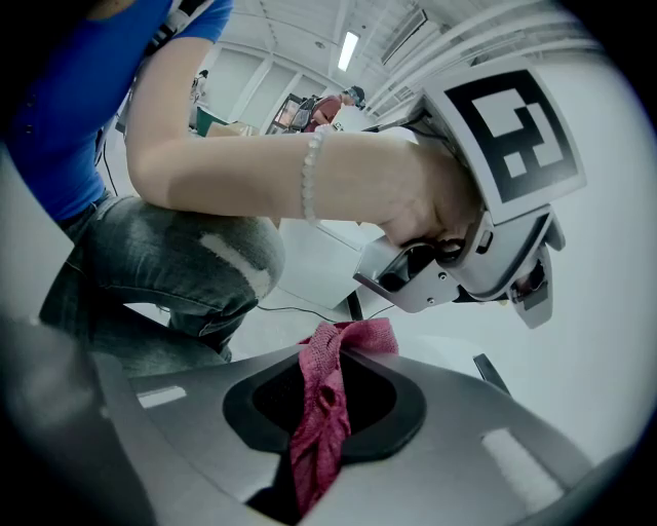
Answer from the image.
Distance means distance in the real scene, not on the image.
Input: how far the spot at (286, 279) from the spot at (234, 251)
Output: about 24.1 in
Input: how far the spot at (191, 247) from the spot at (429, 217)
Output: about 7.5 in
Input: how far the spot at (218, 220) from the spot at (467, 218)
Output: about 7.4 in
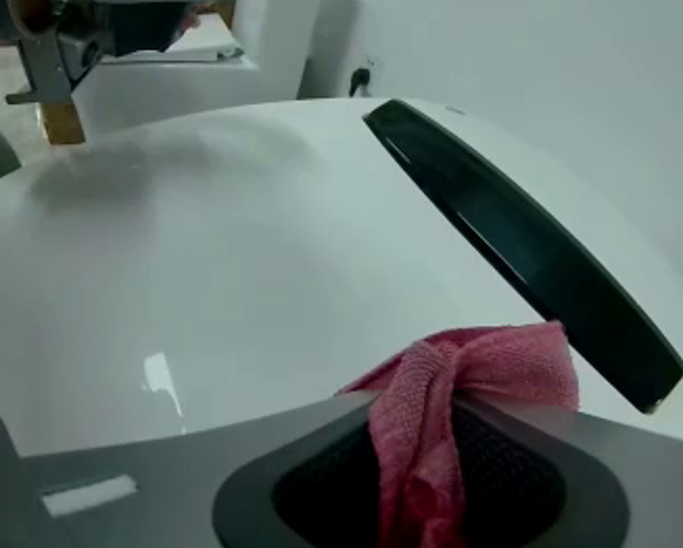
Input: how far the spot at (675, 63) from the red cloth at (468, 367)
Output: about 14.4 in
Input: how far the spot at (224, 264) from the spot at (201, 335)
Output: about 1.5 in
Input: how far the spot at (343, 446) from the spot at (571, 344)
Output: about 5.1 in
